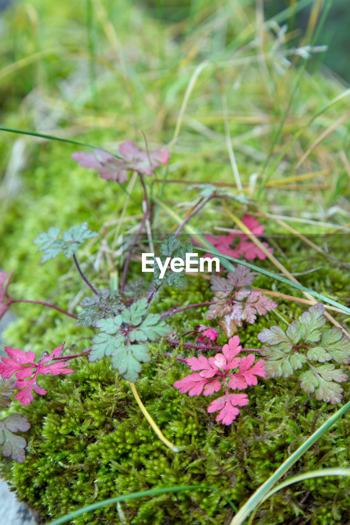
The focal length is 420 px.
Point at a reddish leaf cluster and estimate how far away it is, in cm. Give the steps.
Pixel: (124, 162)
Edges: (78, 162), (168, 159)
Apparent size = sqrt((168 - 78)**2 + (162 - 159)**2) = 90 px
True size ~ 4.9 cm
Distance from the camera = focal length * true size / apparent size = 420 * 4.9 / 90 = 22.9 cm
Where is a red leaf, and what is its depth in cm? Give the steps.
Pixel: (243, 243)
Edges: (194, 243), (266, 243)
Apparent size = 266 - 194 = 72 px
True size ~ 4.1 cm
Distance from the camera = focal length * true size / apparent size = 420 * 4.1 / 72 = 23.9 cm
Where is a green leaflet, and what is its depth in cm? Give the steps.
Pixel: (129, 339)
Edges: (96, 360), (152, 314)
Apparent size = sqrt((152 - 96)**2 + (360 - 314)**2) = 72 px
True size ~ 3.2 cm
Distance from the camera = focal length * true size / apparent size = 420 * 3.2 / 72 = 18.7 cm
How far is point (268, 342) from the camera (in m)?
0.186
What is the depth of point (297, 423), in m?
0.190
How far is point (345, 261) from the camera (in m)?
0.259
